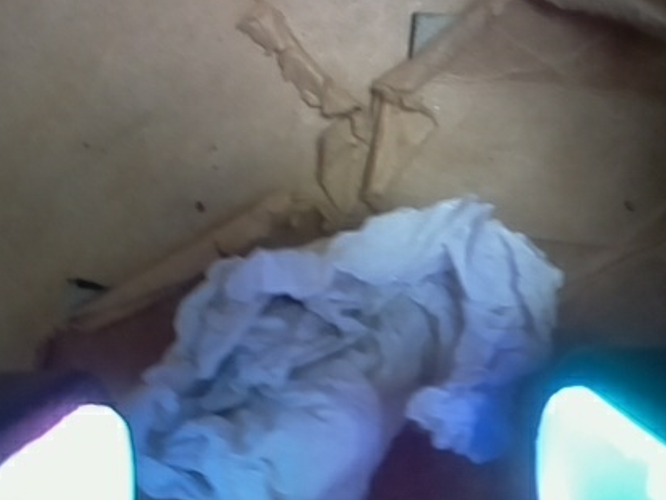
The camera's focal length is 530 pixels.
- I'd like the distance from the camera to the surface at <248, 341>.
(A) 2.1 cm
(B) 7.9 cm
(C) 4.1 cm
(D) 15.5 cm
- (B) 7.9 cm
- Depth to the surface at <464, 150>, please.
(A) 5.7 cm
(B) 9.6 cm
- (B) 9.6 cm
- For this image, is the surface at <353, 84> less than 7 cm away from the camera?
(A) Yes
(B) No
- (B) No
- From where this photo was taken, how far away is the surface at <328, 208>?
(A) 1.7 cm
(B) 5.4 cm
(C) 9.7 cm
(D) 3.0 cm
- (C) 9.7 cm
- Tell me the distance from the camera to the surface at <325, 340>.
(A) 8.0 cm
(B) 17.1 cm
- (A) 8.0 cm
